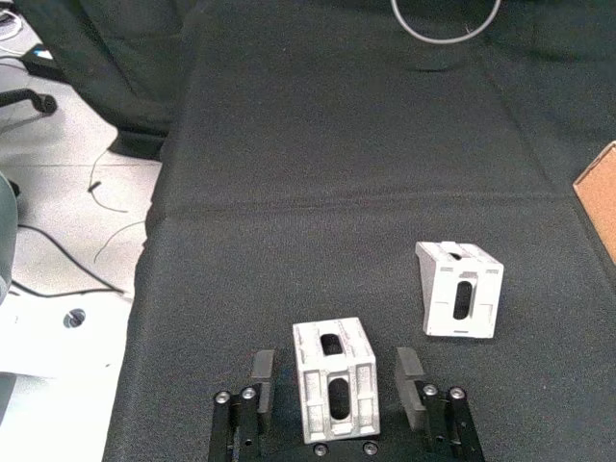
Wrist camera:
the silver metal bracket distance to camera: 160 mm
